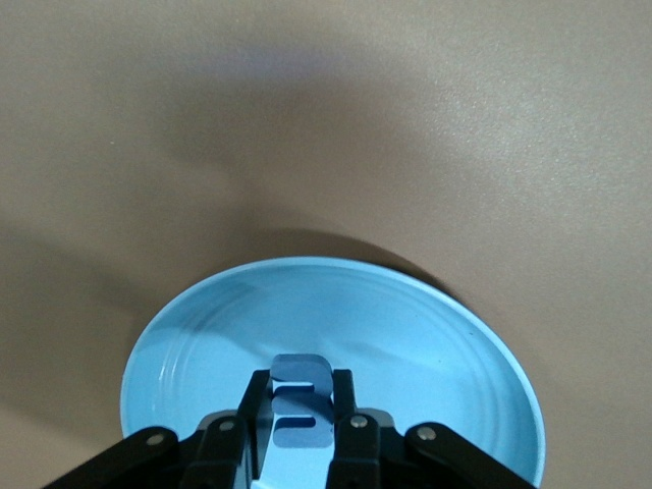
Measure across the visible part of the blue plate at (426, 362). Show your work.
Actual size ≈ 16.5 cm
Edge pixels: (142, 335), (529, 383)
Size in the image = √((529 - 142)² + (383 - 335)²) = 390 px
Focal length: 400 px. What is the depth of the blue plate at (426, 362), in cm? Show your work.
Distance = focal length × actual size / size in the image = 400 × 16.5 / 390 = 16.9 cm
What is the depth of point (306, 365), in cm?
14.6
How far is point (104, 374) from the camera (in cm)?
21.4
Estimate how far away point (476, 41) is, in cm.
14.0
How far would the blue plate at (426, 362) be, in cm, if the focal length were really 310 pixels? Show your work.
Distance = focal length × actual size / size in the image = 310 × 16.5 / 390 = 13.1 cm
